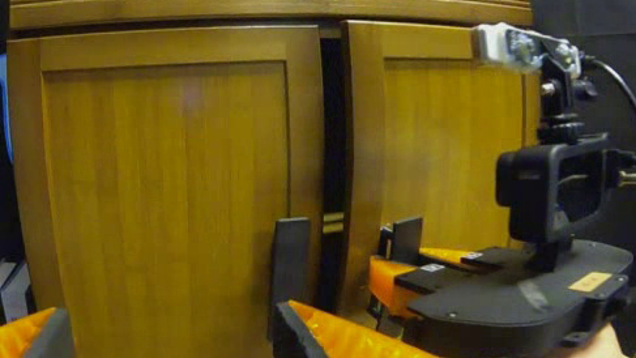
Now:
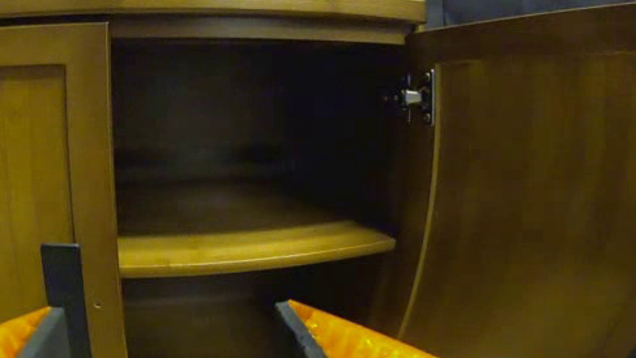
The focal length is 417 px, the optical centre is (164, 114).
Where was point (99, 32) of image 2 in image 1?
[312, 33]
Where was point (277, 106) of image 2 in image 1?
hidden
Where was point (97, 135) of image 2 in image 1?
[312, 124]
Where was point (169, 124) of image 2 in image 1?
hidden
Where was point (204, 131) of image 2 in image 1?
hidden
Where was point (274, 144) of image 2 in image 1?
hidden
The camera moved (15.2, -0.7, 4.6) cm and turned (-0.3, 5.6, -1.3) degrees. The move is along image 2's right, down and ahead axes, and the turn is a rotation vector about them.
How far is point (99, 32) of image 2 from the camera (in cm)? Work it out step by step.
Match in image 1: (312, 33)
Lens distortion: too large to triangulate
Estimated depth: about 32.3 cm
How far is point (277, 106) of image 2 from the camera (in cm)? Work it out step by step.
Match in image 1: hidden, so can't triangulate
Estimated depth: about 74.3 cm
